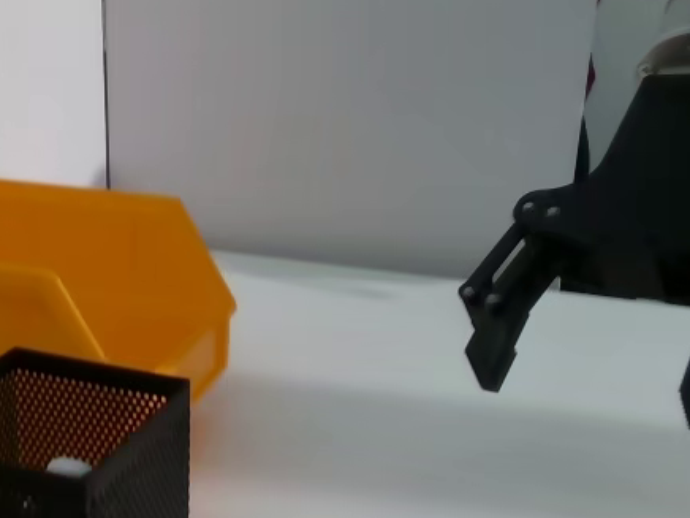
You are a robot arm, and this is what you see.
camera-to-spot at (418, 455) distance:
51 cm
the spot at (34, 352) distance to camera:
35 cm
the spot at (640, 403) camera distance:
58 cm
